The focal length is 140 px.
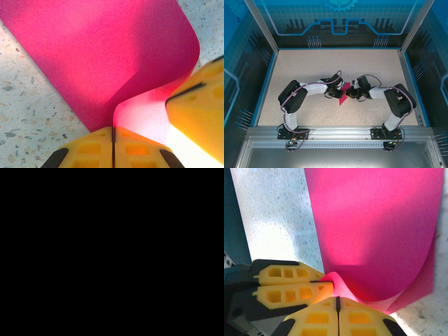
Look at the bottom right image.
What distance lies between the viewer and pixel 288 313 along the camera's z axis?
92 millimetres

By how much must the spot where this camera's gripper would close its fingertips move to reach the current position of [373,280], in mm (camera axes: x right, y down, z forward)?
(24, -16, 2)

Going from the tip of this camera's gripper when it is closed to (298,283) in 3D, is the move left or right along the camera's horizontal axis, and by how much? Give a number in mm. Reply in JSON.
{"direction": "left", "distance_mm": 33}

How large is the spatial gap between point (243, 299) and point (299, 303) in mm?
37

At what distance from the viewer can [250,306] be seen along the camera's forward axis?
0.088 metres

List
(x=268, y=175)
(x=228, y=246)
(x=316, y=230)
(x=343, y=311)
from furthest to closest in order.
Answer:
(x=228, y=246) > (x=268, y=175) > (x=316, y=230) > (x=343, y=311)

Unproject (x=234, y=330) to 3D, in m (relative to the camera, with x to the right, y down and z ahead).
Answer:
(-0.067, 0.051, 0.090)

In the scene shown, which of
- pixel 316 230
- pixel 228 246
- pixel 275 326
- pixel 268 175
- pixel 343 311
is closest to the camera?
pixel 343 311

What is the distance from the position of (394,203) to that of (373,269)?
0.142ft

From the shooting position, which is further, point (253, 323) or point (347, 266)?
point (347, 266)

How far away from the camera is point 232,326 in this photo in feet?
0.283

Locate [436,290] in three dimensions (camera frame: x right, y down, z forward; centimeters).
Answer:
(4.9, 1.8, 6.7)

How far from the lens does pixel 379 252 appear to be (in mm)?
86

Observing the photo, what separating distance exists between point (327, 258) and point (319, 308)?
64mm

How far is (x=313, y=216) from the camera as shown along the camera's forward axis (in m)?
0.136

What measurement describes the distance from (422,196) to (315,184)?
92mm

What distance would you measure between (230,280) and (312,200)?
0.309 feet

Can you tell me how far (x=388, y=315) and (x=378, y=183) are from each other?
2.77 inches

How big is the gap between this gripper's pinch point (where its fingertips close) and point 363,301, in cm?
2.4

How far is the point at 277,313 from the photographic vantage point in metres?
0.089

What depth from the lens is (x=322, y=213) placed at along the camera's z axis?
0.123 meters

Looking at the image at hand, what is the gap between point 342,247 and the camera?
113mm

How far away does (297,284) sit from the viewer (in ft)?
0.366

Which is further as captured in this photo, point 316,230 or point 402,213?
point 316,230

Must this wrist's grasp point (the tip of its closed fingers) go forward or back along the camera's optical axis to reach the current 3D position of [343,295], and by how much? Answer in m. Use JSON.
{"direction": "forward", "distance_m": 0.029}

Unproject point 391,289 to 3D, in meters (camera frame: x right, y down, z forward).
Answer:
(0.034, 0.022, 0.085)
